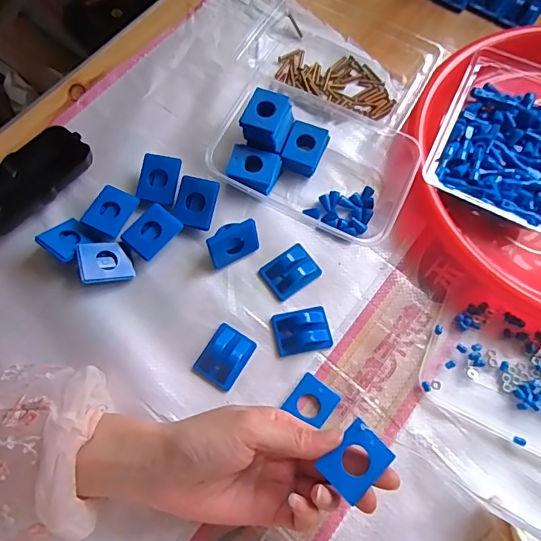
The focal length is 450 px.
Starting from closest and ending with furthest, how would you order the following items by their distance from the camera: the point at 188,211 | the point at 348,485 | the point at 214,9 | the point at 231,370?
the point at 348,485 → the point at 231,370 → the point at 188,211 → the point at 214,9

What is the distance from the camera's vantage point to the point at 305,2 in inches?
19.61

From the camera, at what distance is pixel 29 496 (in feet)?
0.850

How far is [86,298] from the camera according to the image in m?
0.365

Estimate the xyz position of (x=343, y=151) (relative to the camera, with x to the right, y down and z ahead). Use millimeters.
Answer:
(69, -113, 437)

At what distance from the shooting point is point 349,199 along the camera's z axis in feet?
1.348

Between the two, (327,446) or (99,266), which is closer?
(327,446)

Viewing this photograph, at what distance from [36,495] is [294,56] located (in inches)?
17.41

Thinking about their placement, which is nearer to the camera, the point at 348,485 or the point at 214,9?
the point at 348,485

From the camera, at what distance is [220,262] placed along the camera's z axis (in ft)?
1.248

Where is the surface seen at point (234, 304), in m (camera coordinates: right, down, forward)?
(-0.031, 0.028, 0.379)

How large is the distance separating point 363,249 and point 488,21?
0.316m

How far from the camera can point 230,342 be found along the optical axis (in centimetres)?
36.1

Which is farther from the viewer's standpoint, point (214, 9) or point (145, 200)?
point (214, 9)

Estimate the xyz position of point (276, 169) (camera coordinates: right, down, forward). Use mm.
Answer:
(4, -90, 402)

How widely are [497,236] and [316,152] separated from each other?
0.590 ft

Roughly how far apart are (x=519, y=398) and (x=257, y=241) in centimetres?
23.5

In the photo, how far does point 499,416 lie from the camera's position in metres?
0.369

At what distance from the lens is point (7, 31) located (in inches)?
37.83

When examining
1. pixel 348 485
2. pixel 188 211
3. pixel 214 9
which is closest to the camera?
pixel 348 485

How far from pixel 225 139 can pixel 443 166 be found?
0.633 feet

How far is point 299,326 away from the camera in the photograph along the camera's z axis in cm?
36.9

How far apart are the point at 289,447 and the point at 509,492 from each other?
0.594ft
